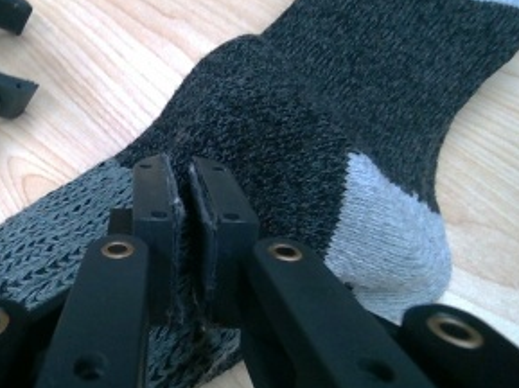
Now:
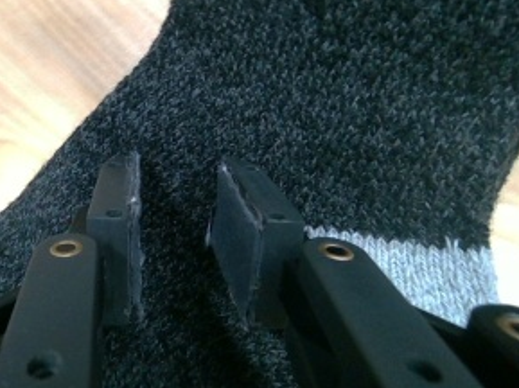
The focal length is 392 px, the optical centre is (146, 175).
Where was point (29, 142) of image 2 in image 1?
[52, 176]
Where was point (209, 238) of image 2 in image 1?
hidden
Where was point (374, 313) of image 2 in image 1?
on the gripper
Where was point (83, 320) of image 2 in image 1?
on the gripper
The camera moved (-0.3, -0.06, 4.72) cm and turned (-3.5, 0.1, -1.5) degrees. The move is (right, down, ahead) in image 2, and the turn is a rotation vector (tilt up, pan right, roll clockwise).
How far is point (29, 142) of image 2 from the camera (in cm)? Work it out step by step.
Same point in image 1: (52, 176)
Lens distortion: small
Corrected for the turn = (52, 176) rotated by (3.5, -0.1, 1.5) degrees = (51, 150)
Shift in x = 51 − 29 = 22 px
Pixels from centre = 51 − 146 = -95 px
Depth = (focal length × move right − pixels from centre × move ahead) ÷ shift = (392 × (-0.3) − (-95) × 4.72) ÷ 22 = (-117.6 − (-448.4)) ÷ 22 = 330.8 ÷ 22 = 15.0 cm
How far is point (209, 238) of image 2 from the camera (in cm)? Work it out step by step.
Same point in image 1: hidden, so can't triangulate
Depth ≈ 10.4 cm
